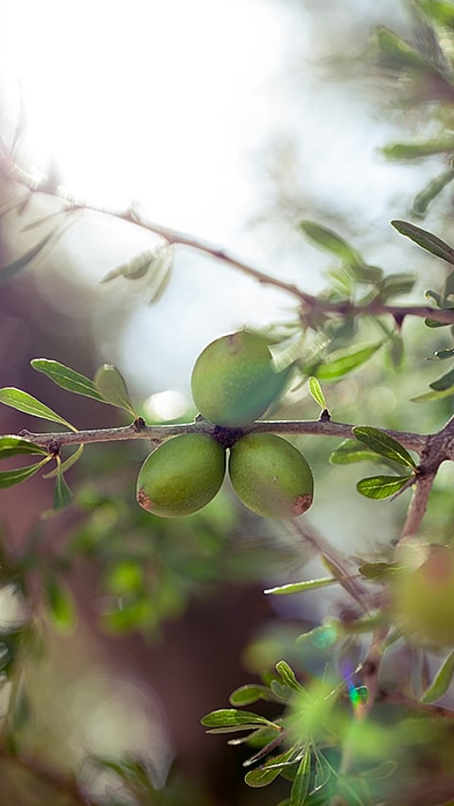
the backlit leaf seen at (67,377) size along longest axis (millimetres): 25
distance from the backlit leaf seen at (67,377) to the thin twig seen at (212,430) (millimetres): 46
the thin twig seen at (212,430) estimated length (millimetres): 111
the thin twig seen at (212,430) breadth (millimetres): 3
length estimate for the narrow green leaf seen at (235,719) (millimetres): 22
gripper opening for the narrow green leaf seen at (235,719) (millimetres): 5
